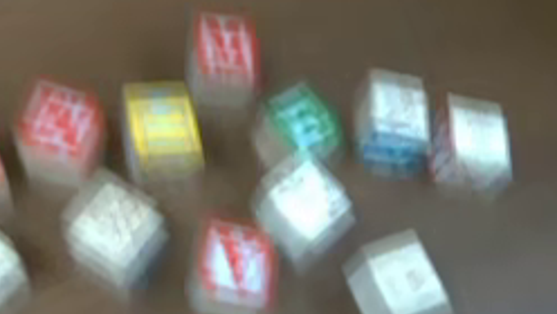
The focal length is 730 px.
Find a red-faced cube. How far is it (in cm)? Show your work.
Pixel: (59, 124)
Endpoints: (45, 183), (74, 91)
Apparent span = √((74 - 45)² + (183 - 91)²) = 96 px
Real span ≈ 4.5 cm
Distance = focal length × real span / apparent span = 730 × 4.5 / 96 = 34.2 cm
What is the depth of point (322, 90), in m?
0.406
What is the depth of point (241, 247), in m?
0.319
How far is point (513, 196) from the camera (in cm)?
40.0
